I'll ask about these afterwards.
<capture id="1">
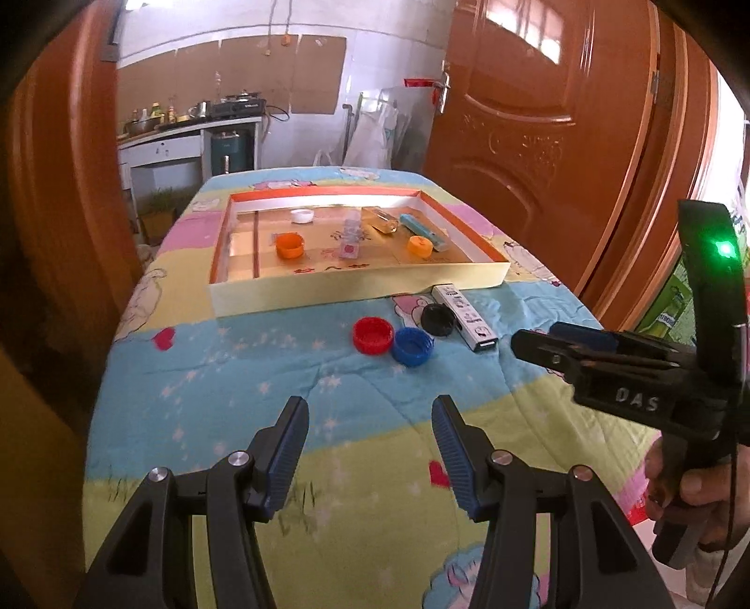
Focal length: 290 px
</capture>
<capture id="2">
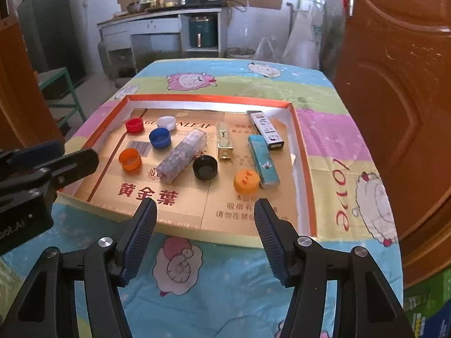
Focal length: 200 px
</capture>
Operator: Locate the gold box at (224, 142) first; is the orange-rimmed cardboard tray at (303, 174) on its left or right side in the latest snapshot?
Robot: right
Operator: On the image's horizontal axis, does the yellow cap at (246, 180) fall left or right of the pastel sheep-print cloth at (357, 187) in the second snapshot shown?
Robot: left
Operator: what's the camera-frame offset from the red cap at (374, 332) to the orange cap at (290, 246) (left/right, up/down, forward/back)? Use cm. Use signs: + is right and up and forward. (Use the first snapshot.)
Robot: (-8.6, 8.8, 6.5)
